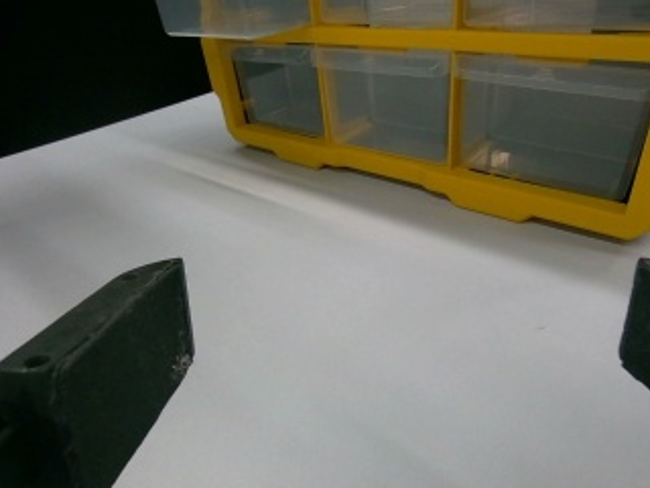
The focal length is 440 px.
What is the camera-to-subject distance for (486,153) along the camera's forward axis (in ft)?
0.986

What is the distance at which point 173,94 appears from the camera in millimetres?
1348

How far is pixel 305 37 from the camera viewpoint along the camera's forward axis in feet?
1.152

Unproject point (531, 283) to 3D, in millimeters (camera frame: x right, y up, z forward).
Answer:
(117, -22, 239)

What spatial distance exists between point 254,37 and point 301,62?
4.6 cm

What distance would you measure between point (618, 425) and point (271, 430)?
140 mm

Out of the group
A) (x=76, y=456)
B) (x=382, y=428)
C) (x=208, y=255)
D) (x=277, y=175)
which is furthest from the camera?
(x=277, y=175)

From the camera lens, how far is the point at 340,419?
186 millimetres

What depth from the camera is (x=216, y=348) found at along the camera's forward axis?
234 mm

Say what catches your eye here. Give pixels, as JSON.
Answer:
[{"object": "pulled-out drawer", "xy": [232, 15]}]

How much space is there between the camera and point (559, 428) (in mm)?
166

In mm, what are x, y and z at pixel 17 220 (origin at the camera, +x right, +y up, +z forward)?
(-262, 20, 402)

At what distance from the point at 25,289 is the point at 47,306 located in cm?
3.3

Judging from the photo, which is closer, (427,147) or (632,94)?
(632,94)

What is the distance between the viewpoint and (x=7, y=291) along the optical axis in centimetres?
30.7

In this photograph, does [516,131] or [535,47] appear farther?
[516,131]

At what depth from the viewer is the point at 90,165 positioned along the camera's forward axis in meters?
0.494

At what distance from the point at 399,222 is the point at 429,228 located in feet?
0.077
